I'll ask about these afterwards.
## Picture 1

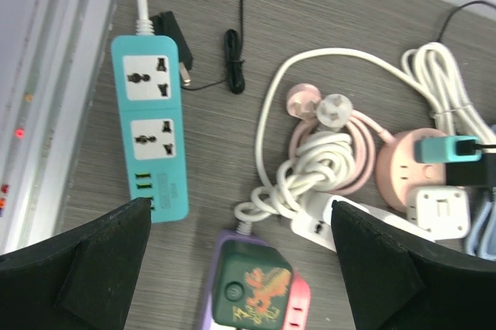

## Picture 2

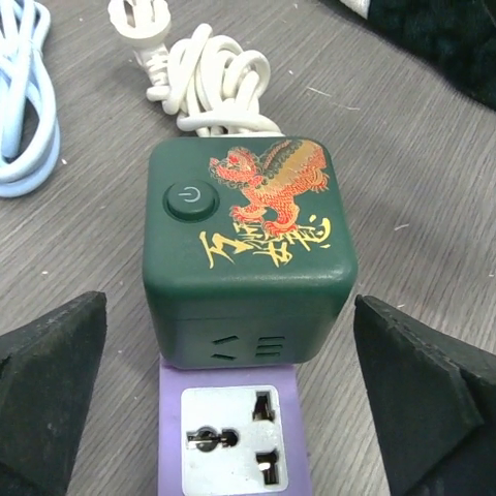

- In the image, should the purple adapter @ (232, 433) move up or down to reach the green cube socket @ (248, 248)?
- Up
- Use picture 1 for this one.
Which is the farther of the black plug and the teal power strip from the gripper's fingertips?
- The black plug
